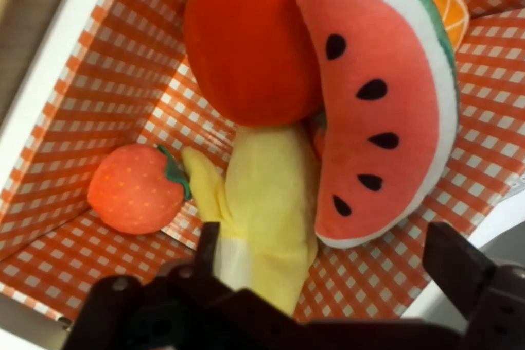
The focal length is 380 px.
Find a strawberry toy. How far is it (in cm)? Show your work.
Pixel: (140, 192)
Endpoints: (101, 219), (174, 160)
Apparent size = √((174 − 101)² + (219 − 160)²) = 94 px
Real size ≈ 5.3 cm
Depth = focal length × real size ÷ apparent size = 380 × 5.3 ÷ 94 = 21.4 cm
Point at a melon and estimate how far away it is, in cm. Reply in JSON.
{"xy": [382, 47], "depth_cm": 13.5}
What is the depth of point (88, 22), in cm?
13.8
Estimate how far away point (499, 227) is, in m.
0.265
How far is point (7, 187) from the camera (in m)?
0.155
